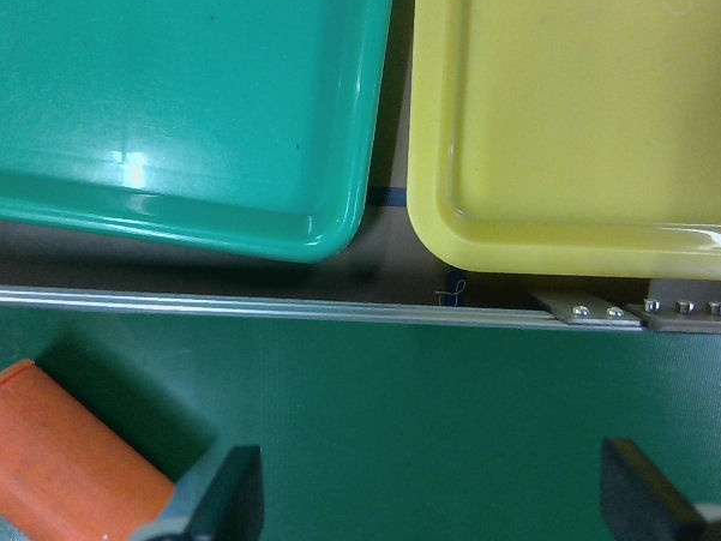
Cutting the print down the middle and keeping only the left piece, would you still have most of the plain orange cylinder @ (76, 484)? yes
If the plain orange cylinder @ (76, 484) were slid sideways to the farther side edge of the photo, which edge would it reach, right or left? right
